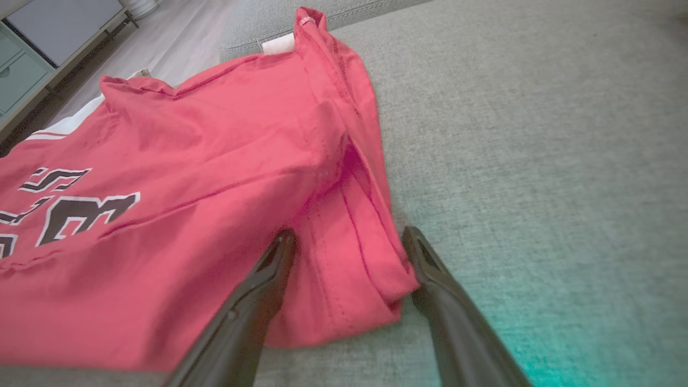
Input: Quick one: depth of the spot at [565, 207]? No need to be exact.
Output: 9 centimetres
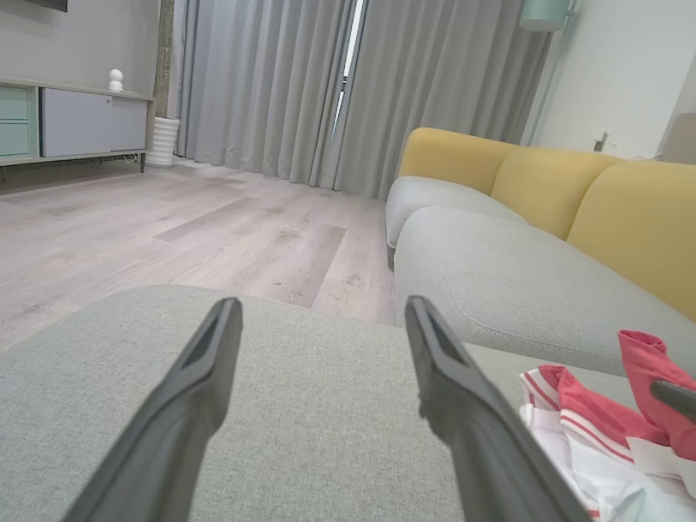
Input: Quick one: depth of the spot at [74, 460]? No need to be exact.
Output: 22 centimetres
